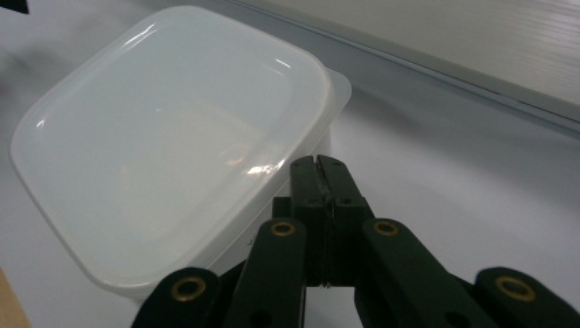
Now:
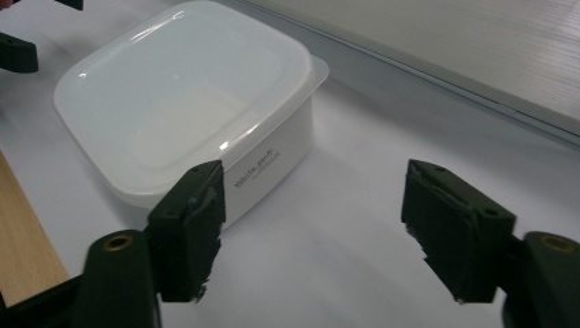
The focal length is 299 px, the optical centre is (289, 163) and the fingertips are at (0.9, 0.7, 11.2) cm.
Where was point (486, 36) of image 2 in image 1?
[482, 15]
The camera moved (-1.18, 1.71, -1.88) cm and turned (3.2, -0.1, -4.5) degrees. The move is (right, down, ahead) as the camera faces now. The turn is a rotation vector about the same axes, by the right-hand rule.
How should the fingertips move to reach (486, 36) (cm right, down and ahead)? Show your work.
In image 1: (482, 15)
Lens distortion: small
With the camera's turn undone = (482, 15) rotated by (-3.2, 0.1, 4.5) degrees = (488, 50)
Parallax in y = 50 - 36 = 14 px
Pixels from centre = 50 - 163 = -113 px
Depth = (focal length * move down - pixels from centre * move ahead) / parallax = (299 * 1.71 - (-113) * (-1.88)) / 14 = (511.29 - 212.44) / 14 = 298.85 / 14 = 21.3 cm
Right of the camera ~ 14.2 cm
Down from the camera ~ -9.3 cm
From the fingertips = (right, down, depth) - fingertips = (14.2, -9.3, 21.3) - (0.9, 0.7, 11.2) = (13.3, -10.0, 10.1) cm
Between the fingers? no
